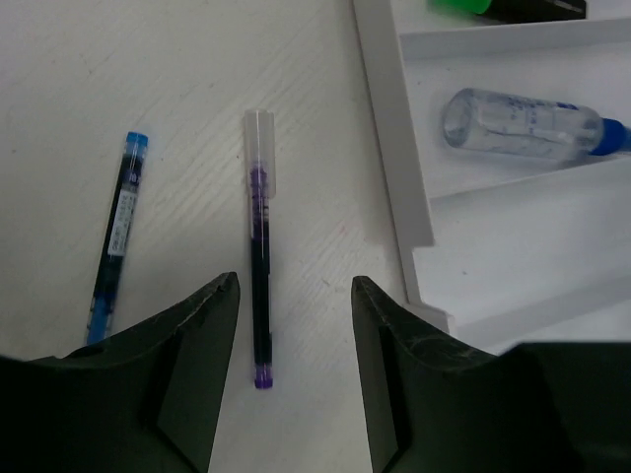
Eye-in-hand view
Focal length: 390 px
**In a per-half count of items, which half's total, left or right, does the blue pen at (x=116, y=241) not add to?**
right

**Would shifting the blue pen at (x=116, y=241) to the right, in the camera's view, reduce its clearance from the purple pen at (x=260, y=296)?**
yes

